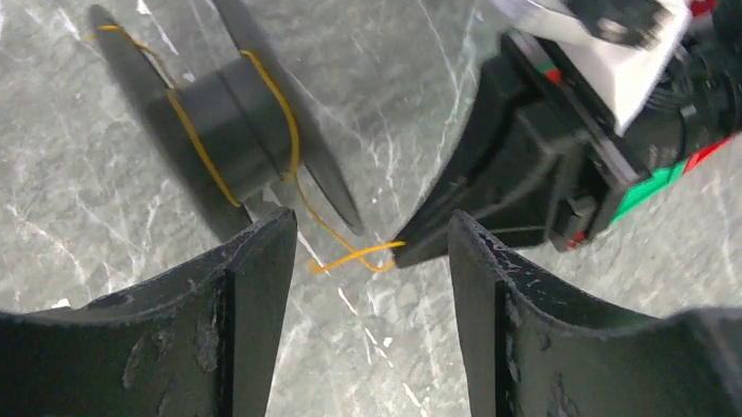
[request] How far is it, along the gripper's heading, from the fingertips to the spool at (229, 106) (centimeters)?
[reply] That'd be 10.5 cm.
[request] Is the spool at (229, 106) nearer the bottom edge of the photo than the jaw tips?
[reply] No.
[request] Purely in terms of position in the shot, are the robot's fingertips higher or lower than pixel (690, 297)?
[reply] The robot's fingertips are higher in the shot.
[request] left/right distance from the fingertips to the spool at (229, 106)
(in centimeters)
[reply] Estimate: 8.4 cm to the left.
